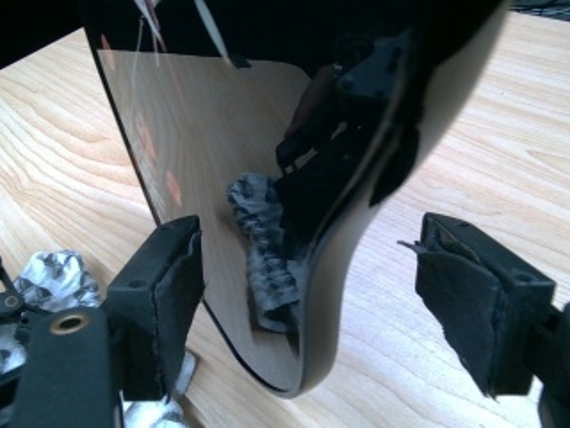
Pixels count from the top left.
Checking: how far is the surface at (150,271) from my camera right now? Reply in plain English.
Close to 72 mm.
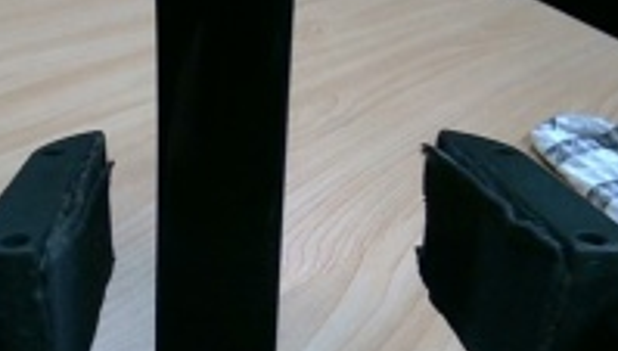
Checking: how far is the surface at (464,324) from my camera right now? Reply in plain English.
Close to 101 mm.
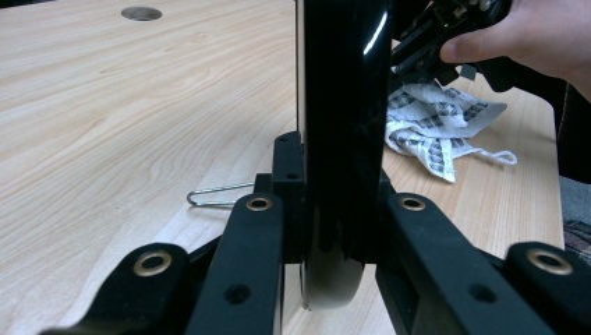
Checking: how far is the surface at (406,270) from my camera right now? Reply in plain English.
Close to 66 mm.
